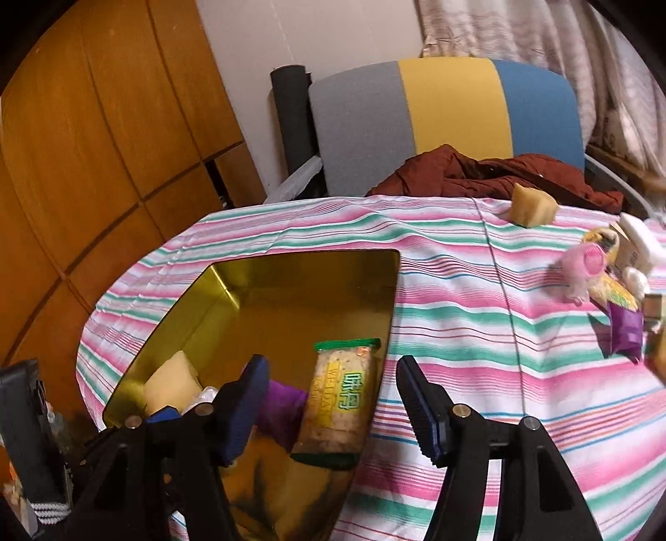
In this picture, how far from the camera is the surface at x=177, y=140?
A: 1372 millimeters
B: 776 millimeters
C: 2427 millimeters
B
Which is further into the scene, the surface at x=256, y=113 or the surface at x=389, y=480?
A: the surface at x=389, y=480
B: the surface at x=256, y=113
B
Camera distance of the surface at x=294, y=87?
A: 1374 millimeters
B: 847 millimeters
B
Check whether the distance from the camera to the surface at x=365, y=119 exceeds 520 millimeters.
A: Yes
B: No
A
Let me know whether the surface at x=359, y=434 is farther from the camera than 66 millimeters.
A: Yes
B: No
A
